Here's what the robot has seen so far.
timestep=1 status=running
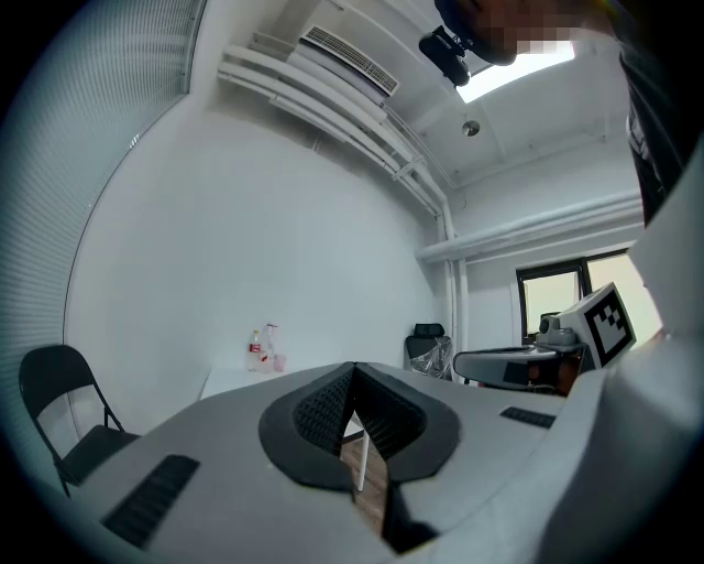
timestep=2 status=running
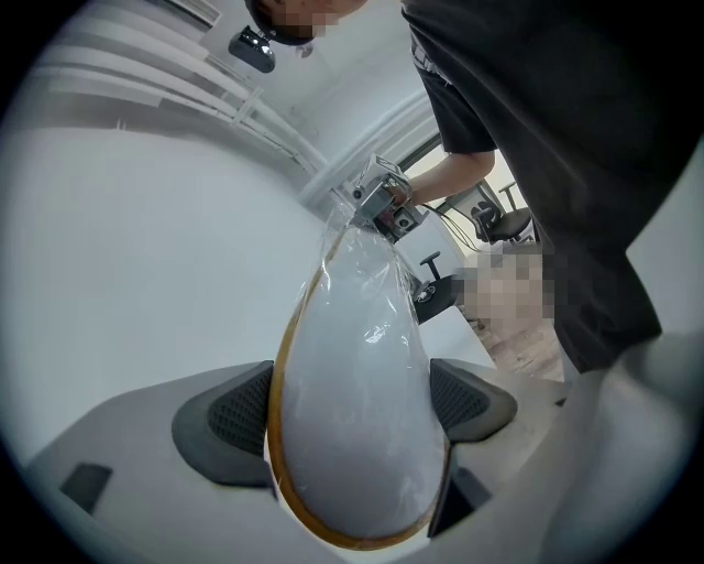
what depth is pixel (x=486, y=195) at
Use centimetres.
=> roughly 154.7 cm
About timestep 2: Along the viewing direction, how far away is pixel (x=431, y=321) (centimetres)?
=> roughly 56.3 cm
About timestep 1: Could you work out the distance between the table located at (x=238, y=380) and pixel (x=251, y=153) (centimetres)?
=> roughly 164.2 cm
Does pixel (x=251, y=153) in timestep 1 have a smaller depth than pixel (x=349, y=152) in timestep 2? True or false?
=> true
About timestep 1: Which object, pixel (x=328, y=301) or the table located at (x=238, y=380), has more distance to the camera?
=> pixel (x=328, y=301)
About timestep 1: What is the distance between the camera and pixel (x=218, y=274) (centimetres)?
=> roughly 84.6 cm
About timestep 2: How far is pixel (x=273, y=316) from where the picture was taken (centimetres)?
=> roughly 68.0 cm
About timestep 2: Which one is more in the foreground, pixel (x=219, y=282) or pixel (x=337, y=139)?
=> pixel (x=219, y=282)
